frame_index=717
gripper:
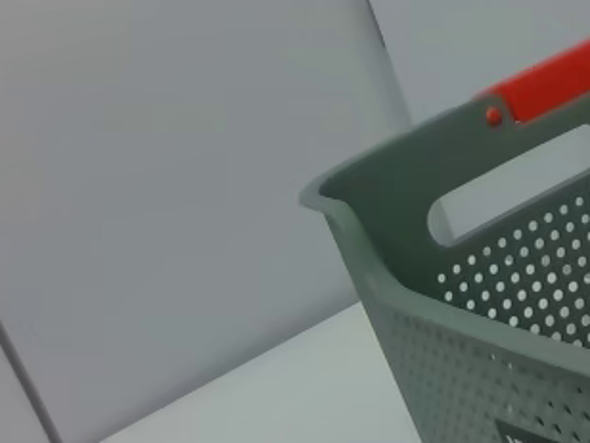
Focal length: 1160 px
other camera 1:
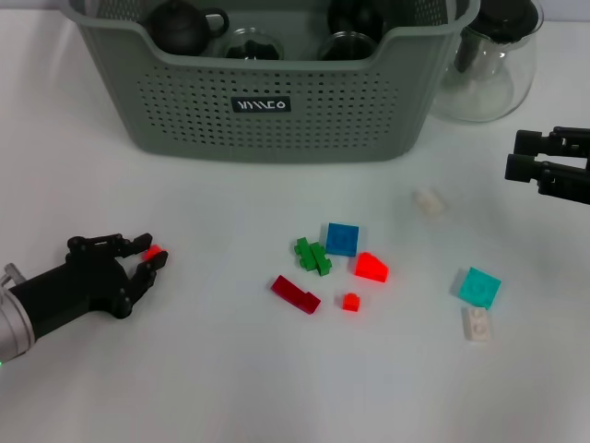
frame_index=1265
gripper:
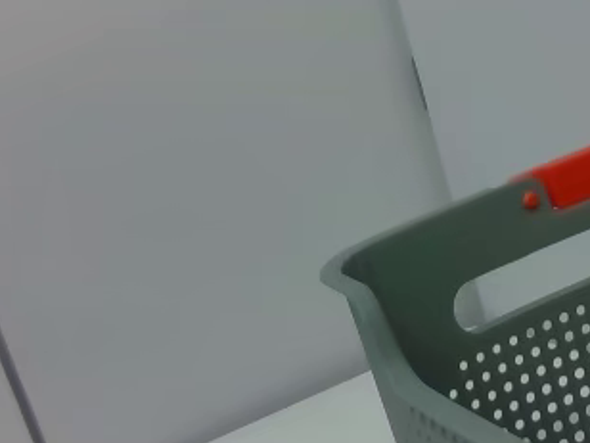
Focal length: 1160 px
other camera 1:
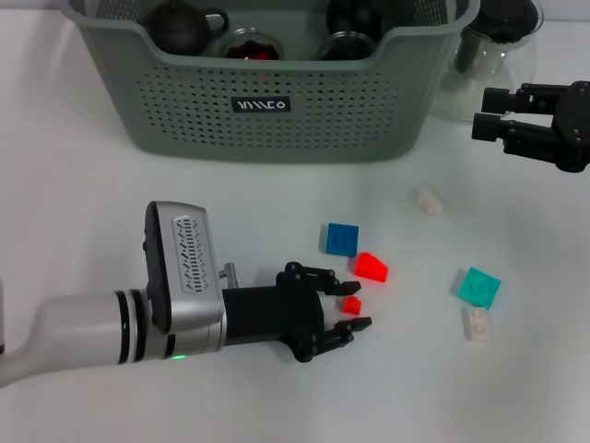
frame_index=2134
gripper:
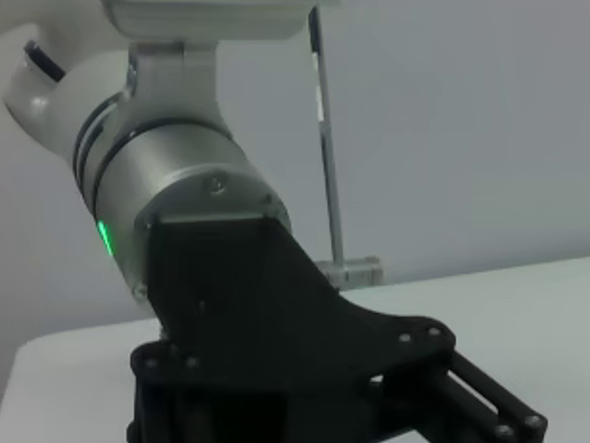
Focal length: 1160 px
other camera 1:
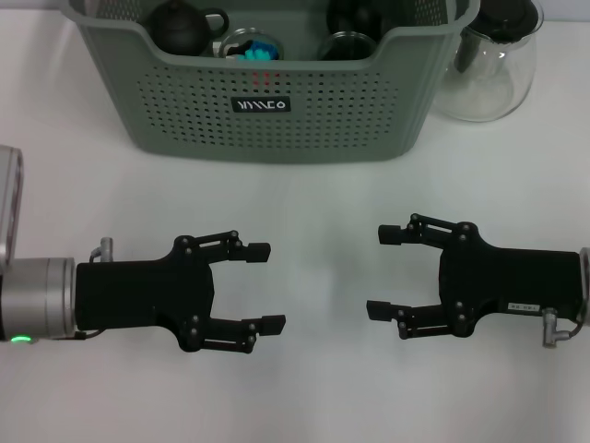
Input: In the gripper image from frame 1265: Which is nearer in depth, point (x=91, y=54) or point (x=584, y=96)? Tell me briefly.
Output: Between point (x=91, y=54) and point (x=584, y=96), the one more in the foreground is point (x=584, y=96).
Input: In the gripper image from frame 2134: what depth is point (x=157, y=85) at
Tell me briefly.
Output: Seen from the camera, point (x=157, y=85) lies at a depth of 17.7 in.
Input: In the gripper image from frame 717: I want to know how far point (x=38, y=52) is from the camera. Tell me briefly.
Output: The estimated depth of point (x=38, y=52) from the camera is 34.7 in.
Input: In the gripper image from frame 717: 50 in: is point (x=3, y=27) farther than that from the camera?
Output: no
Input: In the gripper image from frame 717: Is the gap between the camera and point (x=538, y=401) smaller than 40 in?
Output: yes
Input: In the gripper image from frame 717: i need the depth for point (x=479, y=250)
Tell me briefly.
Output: Point (x=479, y=250) is at a depth of 23.9 in.
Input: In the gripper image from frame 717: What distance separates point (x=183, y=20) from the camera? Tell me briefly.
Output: The distance between the lens and point (x=183, y=20) is 36.0 in.
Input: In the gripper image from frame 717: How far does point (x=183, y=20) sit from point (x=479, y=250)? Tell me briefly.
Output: Taking depth into account, point (x=479, y=250) and point (x=183, y=20) are 15.7 in apart.
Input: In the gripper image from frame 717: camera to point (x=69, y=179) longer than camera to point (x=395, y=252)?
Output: yes
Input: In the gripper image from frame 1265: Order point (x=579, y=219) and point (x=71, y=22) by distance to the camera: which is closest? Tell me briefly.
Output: The nearer to the camera, of point (x=579, y=219) and point (x=71, y=22), is point (x=579, y=219).
